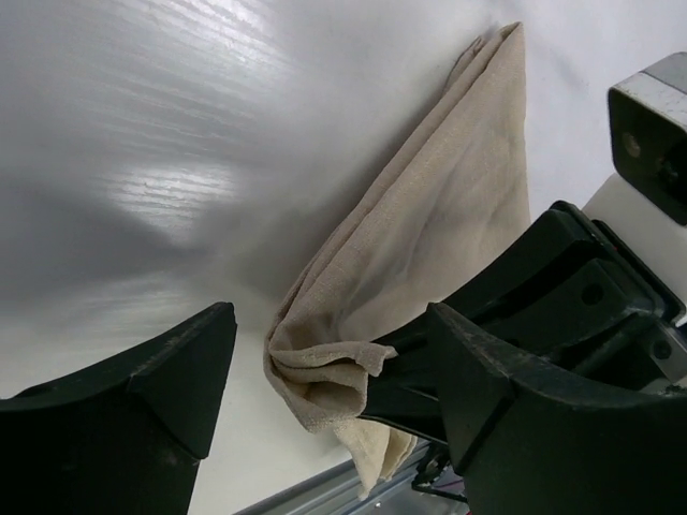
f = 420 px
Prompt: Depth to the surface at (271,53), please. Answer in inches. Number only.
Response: 5.6

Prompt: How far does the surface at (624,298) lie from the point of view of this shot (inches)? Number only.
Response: 5.0

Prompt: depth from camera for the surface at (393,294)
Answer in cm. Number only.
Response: 24.6

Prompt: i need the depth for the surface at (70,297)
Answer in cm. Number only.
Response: 13.9

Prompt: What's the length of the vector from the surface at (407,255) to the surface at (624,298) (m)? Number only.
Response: 0.124

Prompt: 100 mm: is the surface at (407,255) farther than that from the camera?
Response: yep

